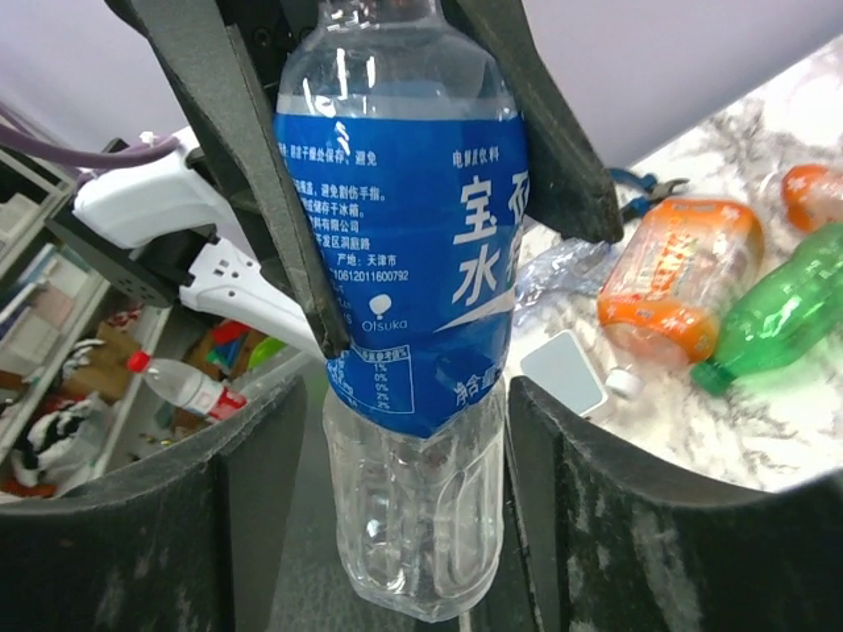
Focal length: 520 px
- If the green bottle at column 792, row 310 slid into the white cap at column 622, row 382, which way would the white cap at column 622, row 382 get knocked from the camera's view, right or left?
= left
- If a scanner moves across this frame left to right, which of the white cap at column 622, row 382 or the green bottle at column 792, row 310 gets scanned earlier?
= the white cap
